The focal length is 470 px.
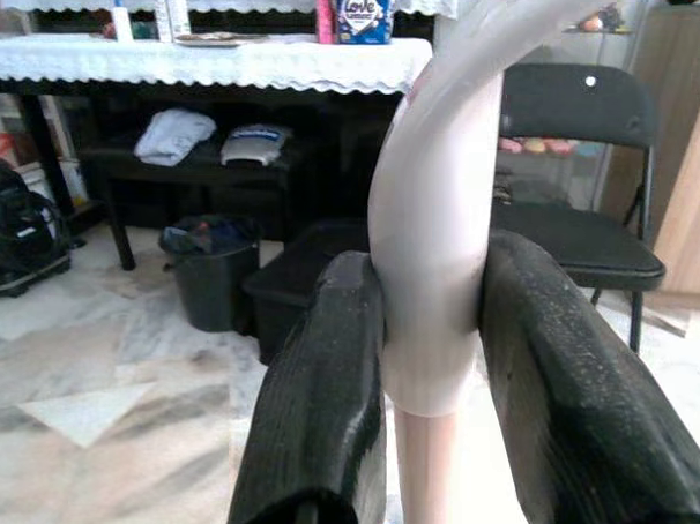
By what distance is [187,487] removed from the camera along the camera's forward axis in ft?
2.989

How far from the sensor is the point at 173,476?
931 mm

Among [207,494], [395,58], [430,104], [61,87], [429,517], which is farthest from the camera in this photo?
[61,87]

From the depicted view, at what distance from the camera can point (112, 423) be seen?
103.5cm

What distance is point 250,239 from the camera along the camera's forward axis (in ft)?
4.113

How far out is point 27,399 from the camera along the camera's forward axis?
3.581 feet

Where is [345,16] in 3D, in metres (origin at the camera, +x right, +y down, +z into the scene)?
(-0.010, -0.632, 1.170)

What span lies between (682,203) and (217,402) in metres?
1.327

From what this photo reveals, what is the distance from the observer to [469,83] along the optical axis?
6.2 cm

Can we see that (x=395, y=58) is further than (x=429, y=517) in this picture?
Yes

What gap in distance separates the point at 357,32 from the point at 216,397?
0.979m

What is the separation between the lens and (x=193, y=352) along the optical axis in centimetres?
123.0

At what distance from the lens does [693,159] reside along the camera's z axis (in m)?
1.190

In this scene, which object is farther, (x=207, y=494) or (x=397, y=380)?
(x=207, y=494)

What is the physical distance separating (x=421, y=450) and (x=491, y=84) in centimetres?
8.5

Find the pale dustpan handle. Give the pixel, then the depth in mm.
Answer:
(434, 237), 80 mm

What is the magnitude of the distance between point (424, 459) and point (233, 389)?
42.51 inches

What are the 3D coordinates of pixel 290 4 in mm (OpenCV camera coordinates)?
(-178, -777, 1371)
